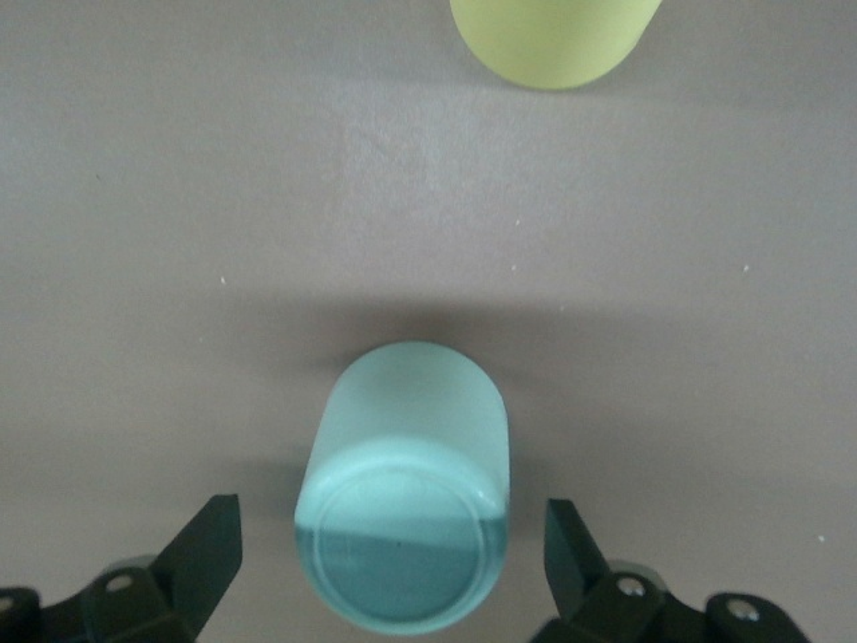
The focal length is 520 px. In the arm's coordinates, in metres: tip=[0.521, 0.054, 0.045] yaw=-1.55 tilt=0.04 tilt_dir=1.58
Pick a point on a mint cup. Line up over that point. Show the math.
Mint cup: pixel (405, 496)
Where the gripper would land: (397, 512)
Offset right in the image ≈ 0.005 m
Offset up in the image ≈ 0.022 m
Image right, in the arm's axes = (cos(yaw), sin(yaw)) = (cos(-1.55), sin(-1.55)) = (0.021, -1.000)
Image up, in the arm's axes = (-sin(yaw), cos(yaw)) = (1.000, 0.021)
Move = offset right × image right + offset up × image up = 0.005 × (0.021, -1.000) + 0.022 × (1.000, 0.021) = (0.022, -0.005) m
New position = tip + move = (0.521, 0.054) + (0.022, -0.005) = (0.543, 0.049) m
Distance to move = √(0.022² + (-0.005)²) = 0.023 m
Lined up before moving (within 0.02 m)? 0.023 ≥ 0.02, so no
